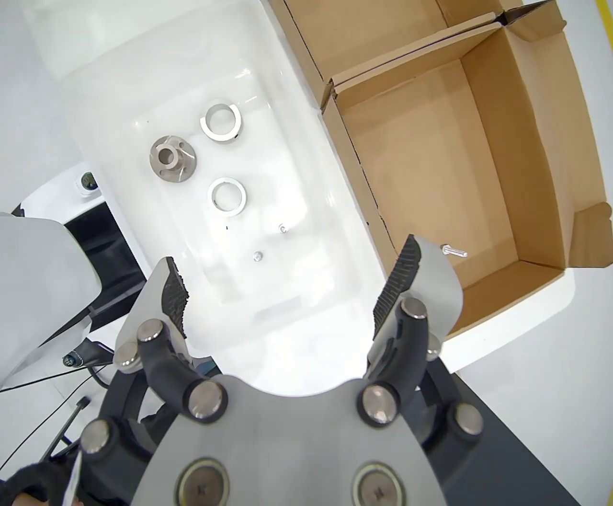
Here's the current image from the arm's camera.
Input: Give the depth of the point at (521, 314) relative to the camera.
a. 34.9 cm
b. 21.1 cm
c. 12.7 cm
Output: a
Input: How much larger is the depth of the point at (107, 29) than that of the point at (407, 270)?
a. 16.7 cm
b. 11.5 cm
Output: a
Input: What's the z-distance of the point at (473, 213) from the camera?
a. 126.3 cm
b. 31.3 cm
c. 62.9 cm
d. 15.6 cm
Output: b
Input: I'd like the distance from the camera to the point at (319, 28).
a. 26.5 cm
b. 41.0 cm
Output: a
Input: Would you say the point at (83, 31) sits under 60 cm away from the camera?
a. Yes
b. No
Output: a
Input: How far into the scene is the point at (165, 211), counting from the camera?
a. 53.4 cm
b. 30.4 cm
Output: b
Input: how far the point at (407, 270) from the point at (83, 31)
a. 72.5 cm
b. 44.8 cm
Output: b
